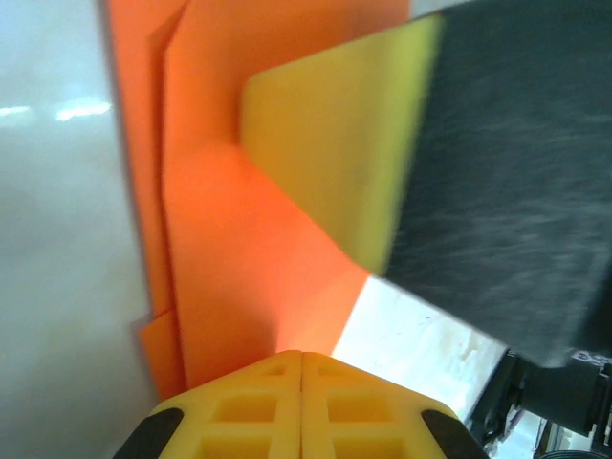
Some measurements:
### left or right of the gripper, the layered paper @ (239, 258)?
left

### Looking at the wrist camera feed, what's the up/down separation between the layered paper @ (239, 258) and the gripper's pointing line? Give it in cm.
up by 2.9 cm

